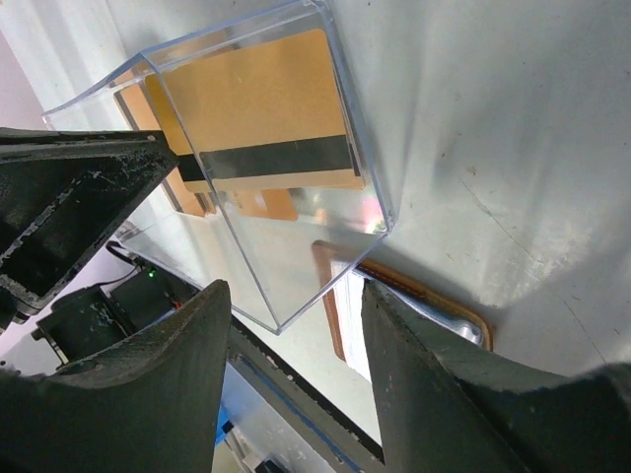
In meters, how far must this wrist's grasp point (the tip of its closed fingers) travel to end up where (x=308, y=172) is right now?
0.049

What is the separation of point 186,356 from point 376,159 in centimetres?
10.0

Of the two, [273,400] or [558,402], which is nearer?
[558,402]

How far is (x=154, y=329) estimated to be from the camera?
0.317 ft

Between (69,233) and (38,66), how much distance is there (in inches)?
15.38

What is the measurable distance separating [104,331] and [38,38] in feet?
1.001

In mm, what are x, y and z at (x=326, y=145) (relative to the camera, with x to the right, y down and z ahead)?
(4, -35, 162)

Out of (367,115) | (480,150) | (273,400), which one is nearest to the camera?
(480,150)

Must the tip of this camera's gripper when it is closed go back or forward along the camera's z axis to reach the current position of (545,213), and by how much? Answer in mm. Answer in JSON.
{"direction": "back", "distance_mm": 28}

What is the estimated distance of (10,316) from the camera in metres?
0.161

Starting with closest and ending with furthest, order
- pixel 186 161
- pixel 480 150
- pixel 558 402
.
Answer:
pixel 558 402 < pixel 480 150 < pixel 186 161

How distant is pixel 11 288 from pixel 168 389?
12.7 cm

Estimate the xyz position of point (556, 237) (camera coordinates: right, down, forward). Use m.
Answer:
(0.068, 0.000, 0.122)

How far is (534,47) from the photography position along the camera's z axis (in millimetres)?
100

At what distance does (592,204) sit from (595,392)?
0.087 meters

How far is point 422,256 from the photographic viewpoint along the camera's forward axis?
0.551 ft

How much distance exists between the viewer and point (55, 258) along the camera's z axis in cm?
17.1

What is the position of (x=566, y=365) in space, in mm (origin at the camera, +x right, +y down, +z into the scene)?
(84, 43, 145)

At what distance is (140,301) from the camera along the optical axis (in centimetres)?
49.4

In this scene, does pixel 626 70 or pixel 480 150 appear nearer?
pixel 626 70

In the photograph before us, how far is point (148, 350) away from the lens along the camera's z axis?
0.084m

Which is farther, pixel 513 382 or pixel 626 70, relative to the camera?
pixel 626 70

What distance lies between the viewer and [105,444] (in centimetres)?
5.6

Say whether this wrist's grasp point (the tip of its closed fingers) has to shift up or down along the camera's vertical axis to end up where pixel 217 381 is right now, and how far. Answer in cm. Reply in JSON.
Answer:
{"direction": "down", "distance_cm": 2.4}

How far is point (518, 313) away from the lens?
0.486ft

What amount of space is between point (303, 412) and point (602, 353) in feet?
1.071

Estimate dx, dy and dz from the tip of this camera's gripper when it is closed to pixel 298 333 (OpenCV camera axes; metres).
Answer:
(-0.006, 0.054, 0.163)
